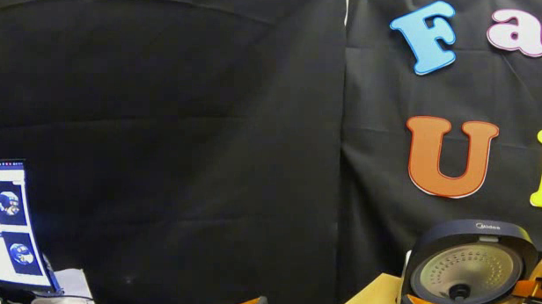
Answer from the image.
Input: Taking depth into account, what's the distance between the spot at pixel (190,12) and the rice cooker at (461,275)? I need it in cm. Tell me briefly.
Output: The distance is about 89.3 centimeters.
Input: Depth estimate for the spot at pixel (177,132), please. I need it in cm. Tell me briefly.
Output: That's 68.1 centimeters.
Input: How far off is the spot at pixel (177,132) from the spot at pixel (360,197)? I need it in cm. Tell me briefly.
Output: Just about 66.7 centimeters.
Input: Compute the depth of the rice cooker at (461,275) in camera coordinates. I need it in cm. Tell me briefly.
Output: That's 32.1 centimeters.
